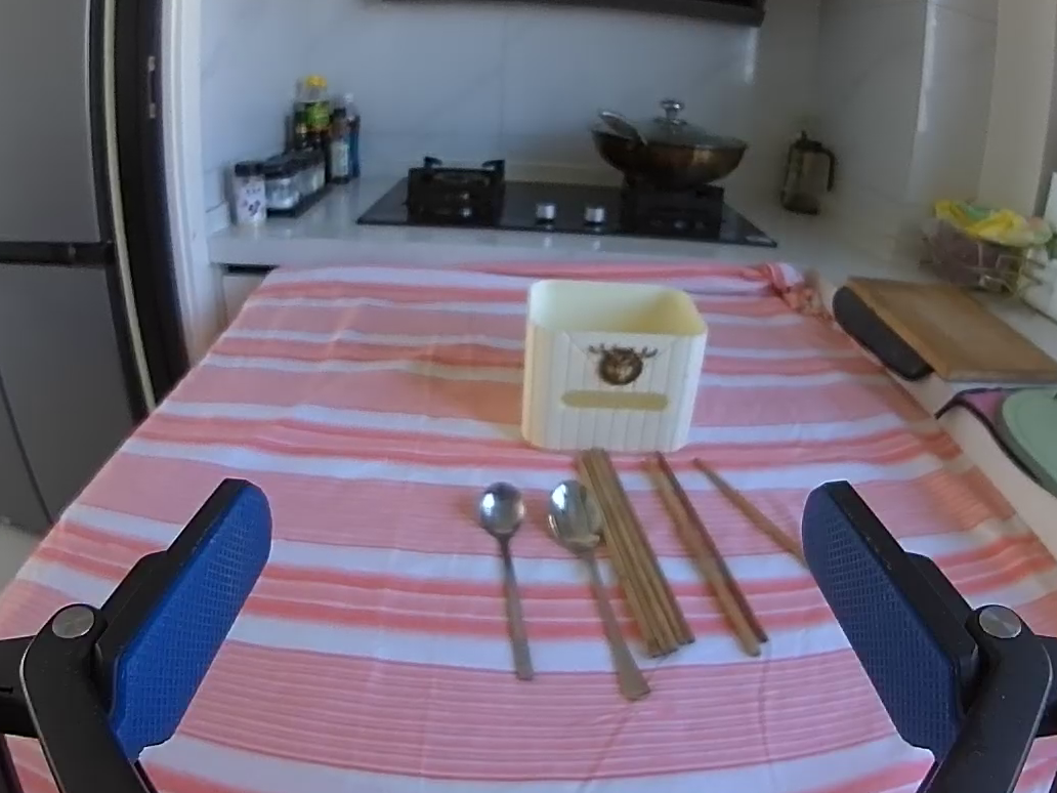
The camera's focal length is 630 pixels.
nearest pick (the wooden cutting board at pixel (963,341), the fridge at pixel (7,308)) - The wooden cutting board.
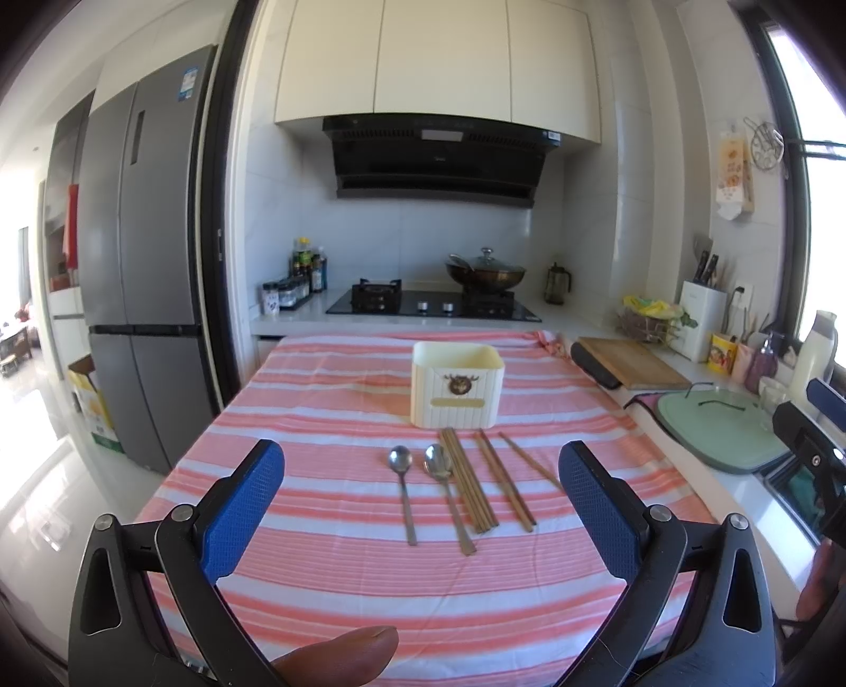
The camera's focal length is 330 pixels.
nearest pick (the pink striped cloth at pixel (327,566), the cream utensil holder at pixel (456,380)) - The pink striped cloth.
